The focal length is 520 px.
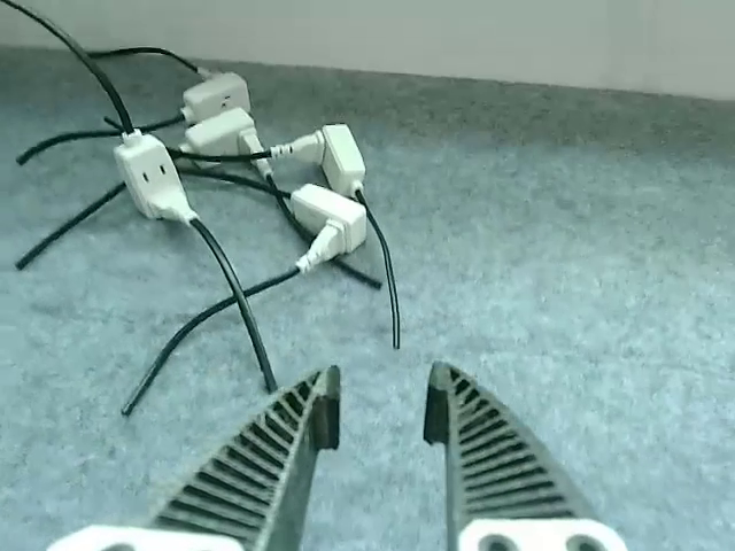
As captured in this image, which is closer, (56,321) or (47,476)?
(47,476)

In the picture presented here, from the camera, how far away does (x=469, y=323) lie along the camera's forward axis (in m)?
0.302

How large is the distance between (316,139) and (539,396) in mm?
225

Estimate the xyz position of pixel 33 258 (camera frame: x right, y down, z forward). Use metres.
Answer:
(-0.206, -0.010, 0.308)

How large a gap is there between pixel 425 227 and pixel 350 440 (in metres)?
0.147

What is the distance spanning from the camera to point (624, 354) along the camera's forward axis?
296 millimetres

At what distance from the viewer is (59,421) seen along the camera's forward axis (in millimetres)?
255

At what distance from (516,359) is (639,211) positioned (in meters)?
0.155

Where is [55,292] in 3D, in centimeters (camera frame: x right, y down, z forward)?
(-18.5, 0.9, 29.6)

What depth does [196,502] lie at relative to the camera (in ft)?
0.263

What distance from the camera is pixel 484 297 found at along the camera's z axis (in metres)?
0.312

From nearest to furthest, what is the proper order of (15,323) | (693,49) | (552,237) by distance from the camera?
(15,323) → (552,237) → (693,49)

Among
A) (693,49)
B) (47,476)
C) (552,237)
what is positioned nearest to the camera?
(47,476)

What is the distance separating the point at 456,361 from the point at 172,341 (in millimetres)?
154

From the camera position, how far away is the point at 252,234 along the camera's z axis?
32.8cm

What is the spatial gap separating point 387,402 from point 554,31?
0.377m

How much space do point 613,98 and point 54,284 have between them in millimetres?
433

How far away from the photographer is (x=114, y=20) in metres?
0.462

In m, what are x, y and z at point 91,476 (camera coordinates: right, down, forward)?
(-0.134, 0.093, 0.241)

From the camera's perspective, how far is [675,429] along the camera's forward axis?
0.272 m

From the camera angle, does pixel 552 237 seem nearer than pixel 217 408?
No

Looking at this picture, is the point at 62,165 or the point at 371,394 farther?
the point at 62,165

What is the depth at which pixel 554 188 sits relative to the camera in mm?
368
